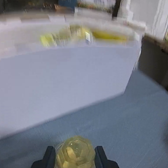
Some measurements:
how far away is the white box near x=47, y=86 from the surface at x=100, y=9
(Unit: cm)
80.7

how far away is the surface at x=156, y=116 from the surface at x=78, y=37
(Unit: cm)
22.6

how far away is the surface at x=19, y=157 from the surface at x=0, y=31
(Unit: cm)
26.8

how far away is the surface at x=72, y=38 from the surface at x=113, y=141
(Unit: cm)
19.0

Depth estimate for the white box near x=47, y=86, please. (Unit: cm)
16.3

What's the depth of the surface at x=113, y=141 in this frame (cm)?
18.7

